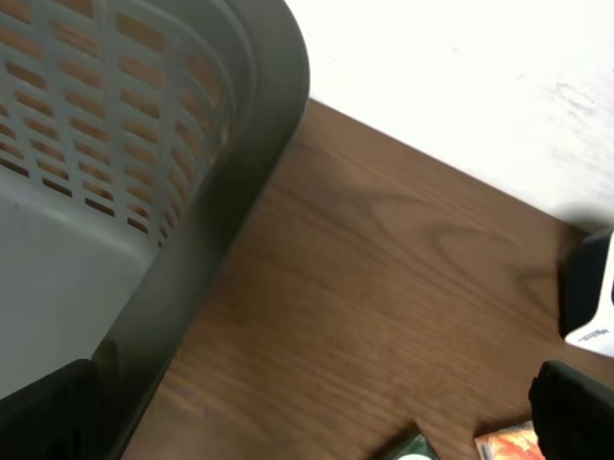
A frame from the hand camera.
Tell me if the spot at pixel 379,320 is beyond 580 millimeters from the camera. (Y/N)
N

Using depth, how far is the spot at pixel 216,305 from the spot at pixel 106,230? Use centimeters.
roughly 11.3 centimeters

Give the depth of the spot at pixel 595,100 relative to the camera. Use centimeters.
roughly 40.8 centimeters

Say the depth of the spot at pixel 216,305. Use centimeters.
roughly 39.4 centimeters

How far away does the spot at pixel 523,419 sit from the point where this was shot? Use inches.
roughly 16.9 inches

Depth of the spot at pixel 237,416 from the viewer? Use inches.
roughly 14.3 inches

